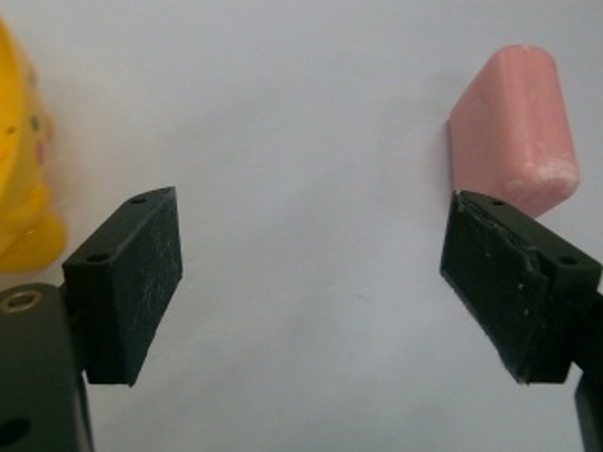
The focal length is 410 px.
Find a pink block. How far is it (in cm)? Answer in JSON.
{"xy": [513, 130], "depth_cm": 16.3}
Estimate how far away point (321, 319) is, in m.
0.17
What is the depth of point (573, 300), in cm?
7.3
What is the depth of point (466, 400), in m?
0.17
